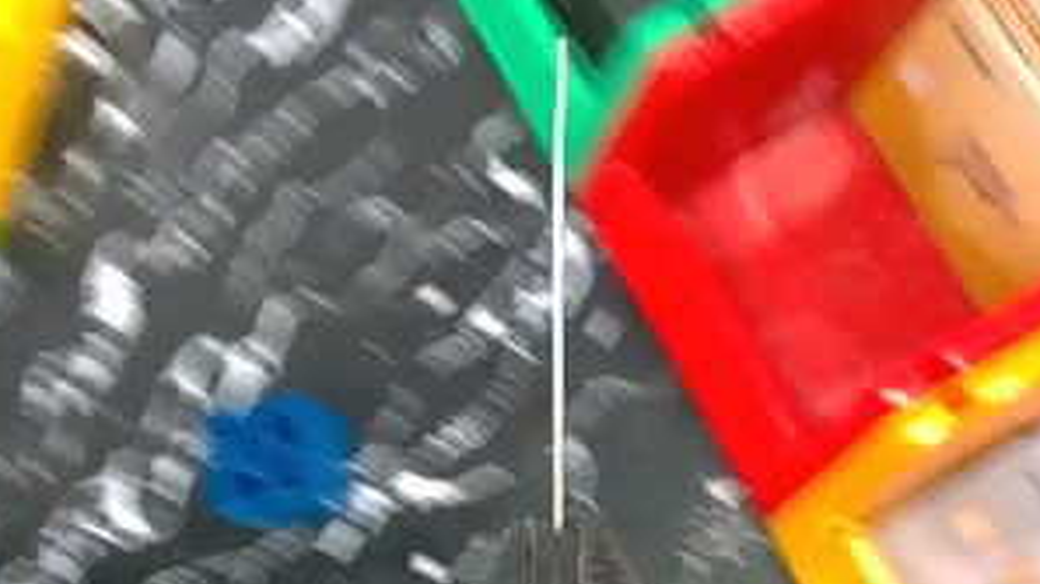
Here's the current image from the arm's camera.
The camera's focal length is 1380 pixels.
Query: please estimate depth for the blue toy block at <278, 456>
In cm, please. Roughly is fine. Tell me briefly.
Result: About 42 centimeters.
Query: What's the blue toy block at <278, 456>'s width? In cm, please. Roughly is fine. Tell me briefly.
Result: Probably around 5 centimeters.
